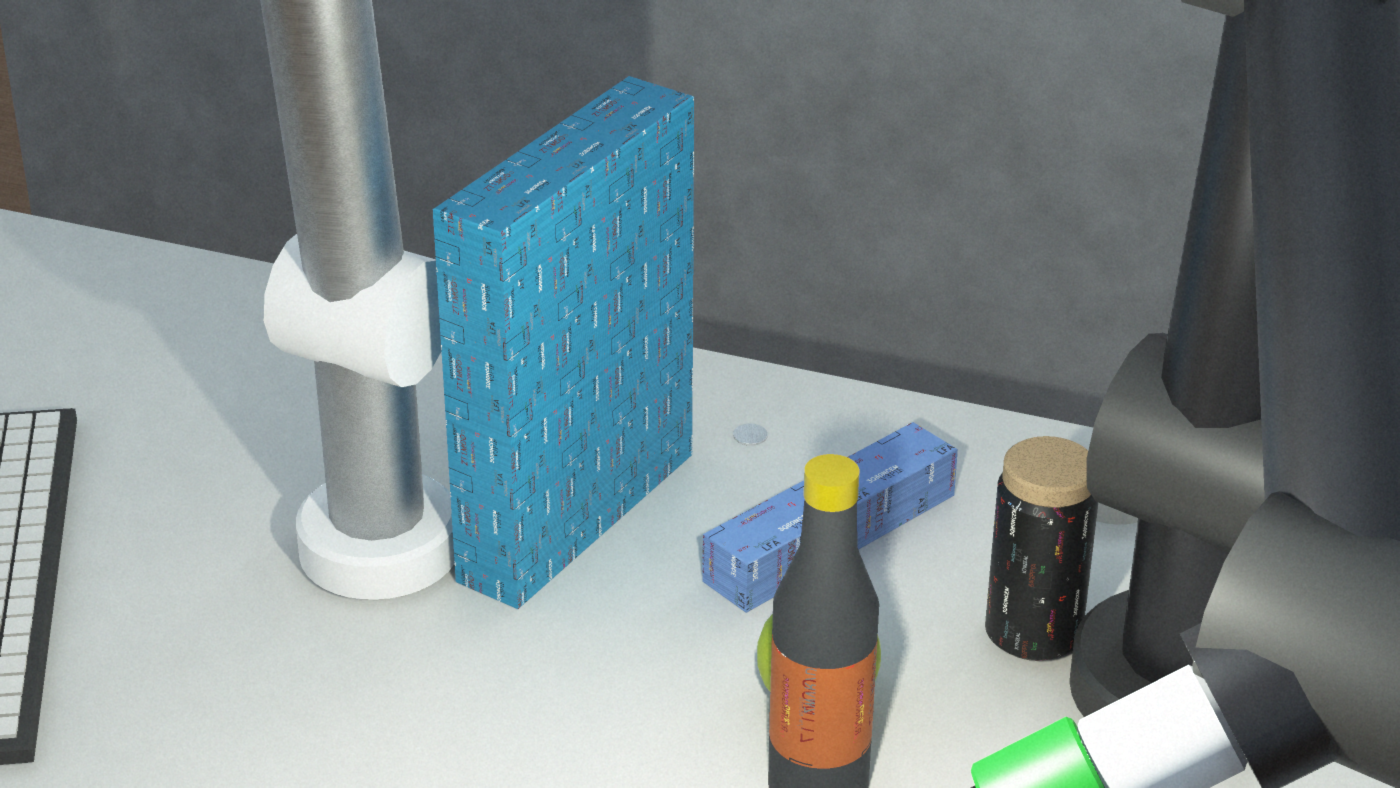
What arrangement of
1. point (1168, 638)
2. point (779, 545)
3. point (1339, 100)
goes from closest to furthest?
point (1339, 100) → point (1168, 638) → point (779, 545)

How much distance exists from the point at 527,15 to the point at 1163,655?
946 mm

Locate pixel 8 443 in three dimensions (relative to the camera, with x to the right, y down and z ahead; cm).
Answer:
(-47.9, 3.4, 177.1)

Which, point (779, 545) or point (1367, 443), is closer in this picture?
point (1367, 443)

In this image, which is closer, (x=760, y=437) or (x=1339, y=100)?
(x=1339, y=100)

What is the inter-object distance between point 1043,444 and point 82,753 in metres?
0.612

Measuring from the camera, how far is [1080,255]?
2159 mm

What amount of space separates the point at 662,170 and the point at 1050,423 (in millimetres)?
377

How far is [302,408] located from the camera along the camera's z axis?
6.028 feet

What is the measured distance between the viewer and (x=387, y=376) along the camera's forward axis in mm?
1556

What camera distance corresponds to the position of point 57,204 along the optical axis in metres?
2.522

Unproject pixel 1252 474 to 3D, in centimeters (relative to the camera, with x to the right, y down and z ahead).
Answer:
(30.6, 4.5, 141.7)

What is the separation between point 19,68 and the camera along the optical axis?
2.444 m

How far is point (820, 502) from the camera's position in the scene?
1384 mm

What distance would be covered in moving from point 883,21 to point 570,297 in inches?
24.50

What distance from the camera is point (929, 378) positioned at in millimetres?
2280

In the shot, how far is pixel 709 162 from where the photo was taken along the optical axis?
2235mm
